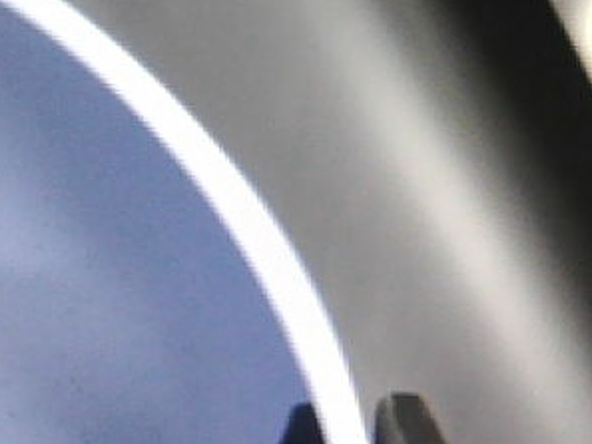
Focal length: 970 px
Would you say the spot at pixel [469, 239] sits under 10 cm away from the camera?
No.
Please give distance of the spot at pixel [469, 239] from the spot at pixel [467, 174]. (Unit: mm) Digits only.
20
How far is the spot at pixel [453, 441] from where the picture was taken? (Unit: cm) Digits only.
29.0
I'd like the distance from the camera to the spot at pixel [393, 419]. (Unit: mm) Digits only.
106
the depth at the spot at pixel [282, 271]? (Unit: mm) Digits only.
126
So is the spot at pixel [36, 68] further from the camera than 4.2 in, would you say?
Yes.
